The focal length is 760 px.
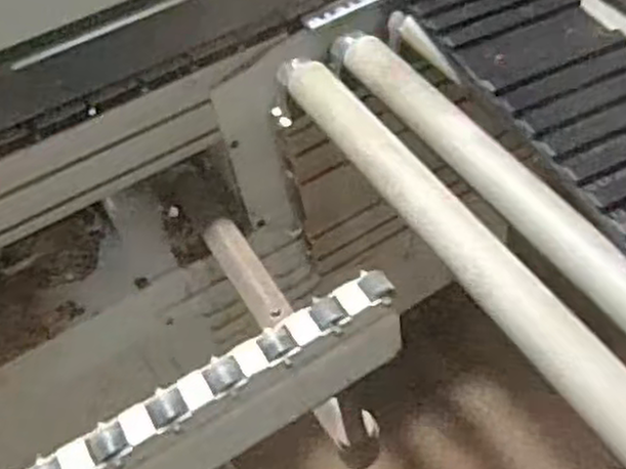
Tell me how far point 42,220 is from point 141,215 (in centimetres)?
21.3

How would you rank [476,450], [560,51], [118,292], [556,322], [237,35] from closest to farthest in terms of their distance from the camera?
[556,322] < [560,51] < [237,35] < [118,292] < [476,450]

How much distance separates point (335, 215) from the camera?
116.1cm

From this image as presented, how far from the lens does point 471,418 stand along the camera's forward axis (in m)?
1.524

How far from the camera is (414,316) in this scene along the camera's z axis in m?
1.601

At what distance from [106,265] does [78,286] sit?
0.047m

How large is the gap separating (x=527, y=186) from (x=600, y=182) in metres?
0.092

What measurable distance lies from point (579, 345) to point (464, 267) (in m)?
0.122

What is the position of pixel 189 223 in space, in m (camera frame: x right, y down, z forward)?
(-0.183, -0.018, 1.157)

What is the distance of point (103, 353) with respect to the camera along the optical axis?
1.141 m

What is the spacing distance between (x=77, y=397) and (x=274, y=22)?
2.063 ft

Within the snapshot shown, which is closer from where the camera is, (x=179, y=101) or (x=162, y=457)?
(x=162, y=457)

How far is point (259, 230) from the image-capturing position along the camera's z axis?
1.147 metres

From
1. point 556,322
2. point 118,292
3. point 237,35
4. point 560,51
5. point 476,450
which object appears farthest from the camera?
point 476,450

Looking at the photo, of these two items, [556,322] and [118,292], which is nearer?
[556,322]

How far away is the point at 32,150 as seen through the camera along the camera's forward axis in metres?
0.894

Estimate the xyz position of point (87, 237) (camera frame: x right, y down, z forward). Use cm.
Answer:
(-33.5, 0.2, 117.4)

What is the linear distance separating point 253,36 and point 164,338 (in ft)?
1.591

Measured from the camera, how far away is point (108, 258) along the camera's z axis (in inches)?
45.30

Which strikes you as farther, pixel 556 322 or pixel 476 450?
pixel 476 450

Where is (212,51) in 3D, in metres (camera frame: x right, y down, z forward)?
(-0.123, -0.225, 0.933)

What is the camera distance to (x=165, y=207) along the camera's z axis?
46.54 inches

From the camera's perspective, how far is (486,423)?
1514 millimetres
